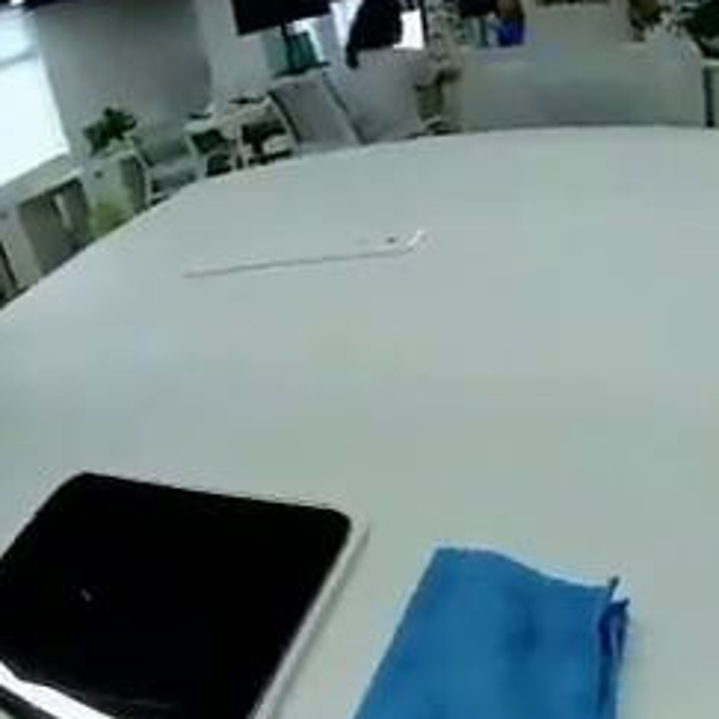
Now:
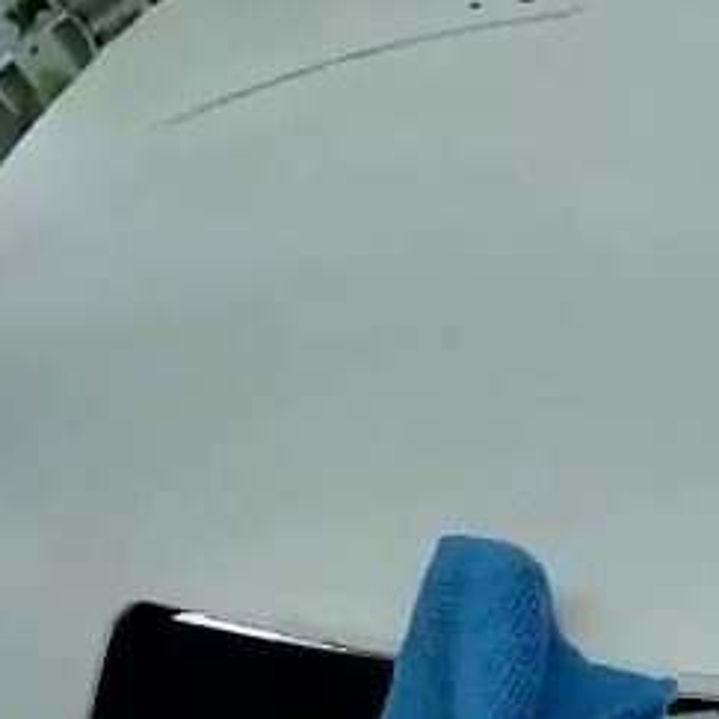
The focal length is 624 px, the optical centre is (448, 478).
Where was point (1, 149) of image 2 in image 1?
[49, 260]
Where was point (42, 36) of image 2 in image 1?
[109, 164]
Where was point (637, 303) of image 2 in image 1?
[317, 379]
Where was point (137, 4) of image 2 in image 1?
[195, 166]
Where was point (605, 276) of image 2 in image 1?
[312, 370]
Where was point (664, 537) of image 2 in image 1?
[276, 447]
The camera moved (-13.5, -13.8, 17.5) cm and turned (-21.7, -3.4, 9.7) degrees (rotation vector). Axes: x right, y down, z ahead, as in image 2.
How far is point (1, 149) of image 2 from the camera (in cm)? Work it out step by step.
In image 1: (49, 260)
Lens distortion: too large to triangulate
Estimated depth: about 313.3 cm
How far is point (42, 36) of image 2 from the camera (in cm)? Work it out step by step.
In image 1: (109, 164)
Lens distortion: too large to triangulate
Estimated depth: about 236.1 cm
